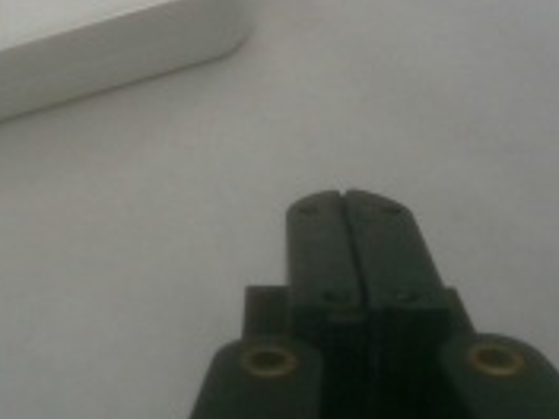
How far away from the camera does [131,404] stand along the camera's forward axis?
6.32 inches

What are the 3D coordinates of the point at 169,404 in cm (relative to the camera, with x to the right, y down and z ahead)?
(-2.5, 4.5, 16.0)

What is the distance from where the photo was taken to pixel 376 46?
0.631 feet

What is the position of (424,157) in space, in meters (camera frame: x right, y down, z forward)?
(0.037, -0.014, 0.178)

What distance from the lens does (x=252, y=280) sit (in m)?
0.170

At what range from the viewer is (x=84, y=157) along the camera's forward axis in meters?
0.187

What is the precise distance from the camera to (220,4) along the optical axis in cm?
17.6

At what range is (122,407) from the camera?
16.1 centimetres

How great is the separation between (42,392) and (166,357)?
0.030 metres

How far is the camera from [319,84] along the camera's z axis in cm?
18.9

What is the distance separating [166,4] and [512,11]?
0.096 m

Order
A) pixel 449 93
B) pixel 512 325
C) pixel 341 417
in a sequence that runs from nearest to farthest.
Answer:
pixel 341 417
pixel 512 325
pixel 449 93

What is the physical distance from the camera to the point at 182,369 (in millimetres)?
163

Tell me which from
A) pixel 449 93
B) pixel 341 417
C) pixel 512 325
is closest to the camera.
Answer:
pixel 341 417

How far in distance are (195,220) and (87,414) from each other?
53 mm

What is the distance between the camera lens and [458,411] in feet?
0.216

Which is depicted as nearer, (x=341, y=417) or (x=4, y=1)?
(x=341, y=417)

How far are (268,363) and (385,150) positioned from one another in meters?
0.115

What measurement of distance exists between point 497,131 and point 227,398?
134 mm

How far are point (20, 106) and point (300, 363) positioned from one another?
14.5 centimetres

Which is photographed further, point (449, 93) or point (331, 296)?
point (449, 93)

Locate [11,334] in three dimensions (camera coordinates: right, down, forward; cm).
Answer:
(-6.6, 3.1, 17.0)
